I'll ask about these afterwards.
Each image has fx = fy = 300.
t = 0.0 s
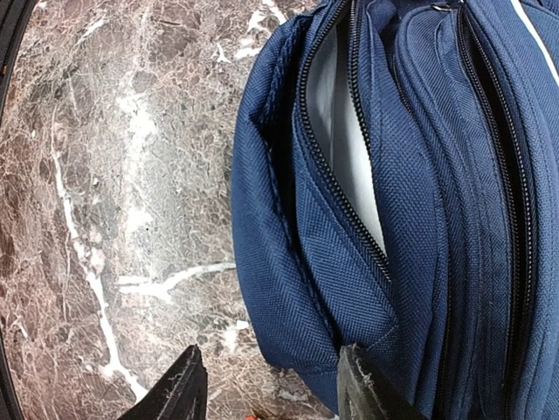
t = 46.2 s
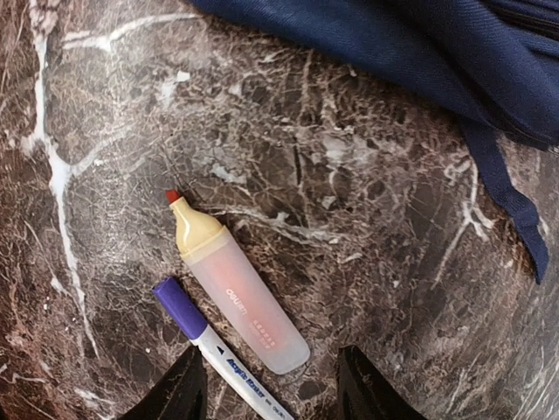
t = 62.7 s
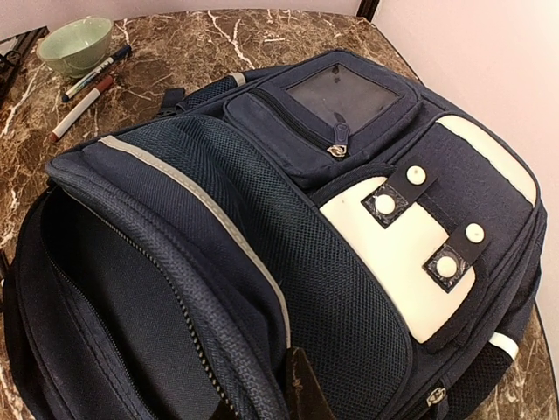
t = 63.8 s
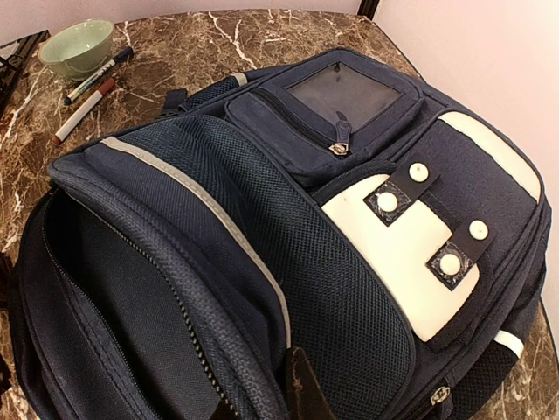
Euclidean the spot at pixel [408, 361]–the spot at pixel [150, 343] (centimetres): 14.6
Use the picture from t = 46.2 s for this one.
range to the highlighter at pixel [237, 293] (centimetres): 12.3
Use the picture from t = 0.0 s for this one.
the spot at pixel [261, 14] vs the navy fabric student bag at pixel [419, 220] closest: navy fabric student bag at pixel [419, 220]
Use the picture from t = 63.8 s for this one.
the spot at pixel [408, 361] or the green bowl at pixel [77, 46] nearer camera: spot at pixel [408, 361]
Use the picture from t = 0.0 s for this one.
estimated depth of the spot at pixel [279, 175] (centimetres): 11.2
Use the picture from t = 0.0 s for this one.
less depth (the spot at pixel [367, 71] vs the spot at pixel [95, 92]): spot at pixel [367, 71]
